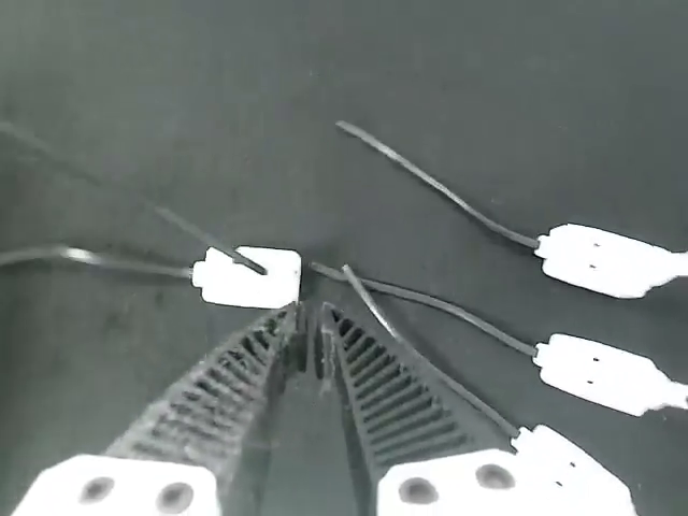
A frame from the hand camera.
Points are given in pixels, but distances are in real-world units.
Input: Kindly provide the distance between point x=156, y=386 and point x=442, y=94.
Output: roughly 22.7 cm
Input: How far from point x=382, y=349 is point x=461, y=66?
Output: roughly 22.3 cm
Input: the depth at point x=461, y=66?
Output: roughly 28.5 cm
